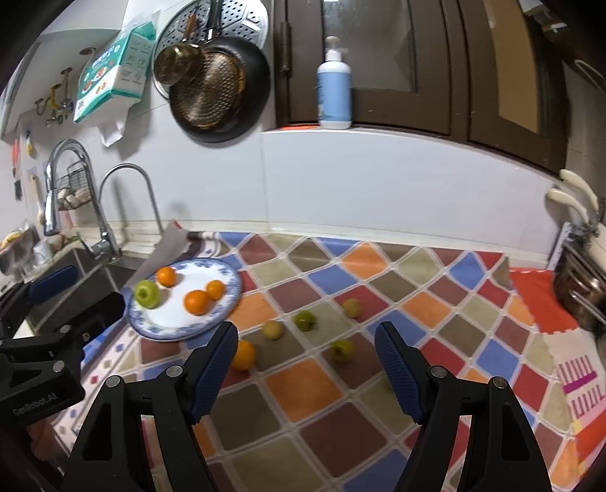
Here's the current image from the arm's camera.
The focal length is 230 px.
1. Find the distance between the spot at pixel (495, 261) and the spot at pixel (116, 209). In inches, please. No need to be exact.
Roughly 41 in
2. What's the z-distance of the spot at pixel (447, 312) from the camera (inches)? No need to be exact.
Roughly 13 in
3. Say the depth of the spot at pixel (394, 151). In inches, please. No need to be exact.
Roughly 14 in
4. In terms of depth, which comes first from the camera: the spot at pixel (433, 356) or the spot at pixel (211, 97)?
The spot at pixel (433, 356)
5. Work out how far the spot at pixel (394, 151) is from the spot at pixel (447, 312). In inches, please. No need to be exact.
Roughly 11 in
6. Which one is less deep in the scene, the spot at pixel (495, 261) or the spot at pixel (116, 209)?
The spot at pixel (495, 261)
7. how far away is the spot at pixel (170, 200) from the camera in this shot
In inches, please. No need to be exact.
Roughly 20 in
